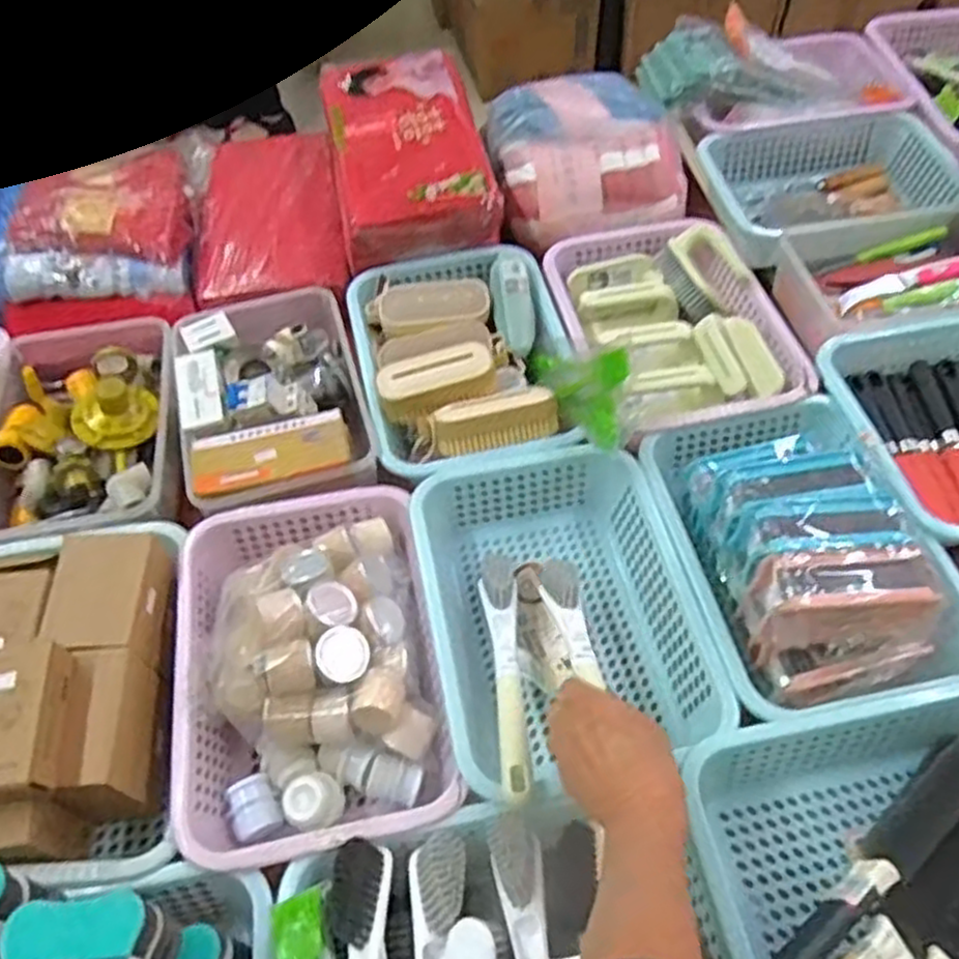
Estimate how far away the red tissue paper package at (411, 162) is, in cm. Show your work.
Edge pixels: (402, 54), (435, 254)
True size ~ 25.8 cm
Apparent size = sqrt((435 - 402)**2 + (254 - 54)**2) = 203 px
Focal length ~ 780 px
Distance from the camera = focal length * true size / apparent size = 780 * 25.8 / 203 = 99.1 cm
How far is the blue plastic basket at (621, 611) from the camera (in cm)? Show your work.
Edge pixels: (422, 482), (496, 797)
True size ~ 29.2 cm
Apparent size = sqrt((496 - 422)**2 + (797 - 482)**2) = 324 px
Distance from the camera = focal length * true size / apparent size = 780 * 29.2 / 324 = 70.3 cm
